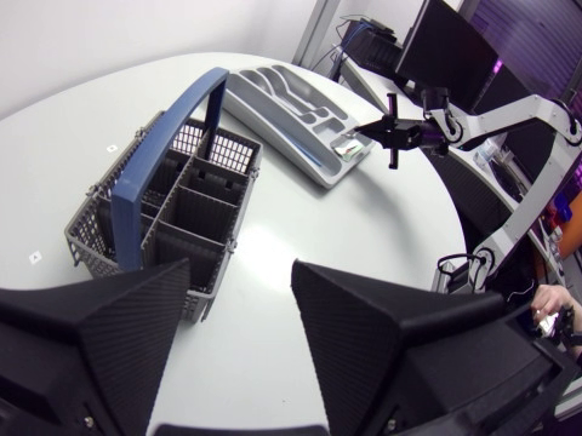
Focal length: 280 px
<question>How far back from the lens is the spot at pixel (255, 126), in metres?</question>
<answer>approx. 0.532 metres</answer>
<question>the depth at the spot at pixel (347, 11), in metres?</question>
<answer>approx. 1.440 metres</answer>
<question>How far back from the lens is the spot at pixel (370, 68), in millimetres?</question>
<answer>approx. 1223 millimetres</answer>
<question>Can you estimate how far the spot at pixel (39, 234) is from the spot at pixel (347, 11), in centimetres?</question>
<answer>approx. 198.3 centimetres</answer>
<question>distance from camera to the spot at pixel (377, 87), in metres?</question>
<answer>approx. 1.096 metres</answer>
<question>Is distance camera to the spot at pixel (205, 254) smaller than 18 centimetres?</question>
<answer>nope</answer>
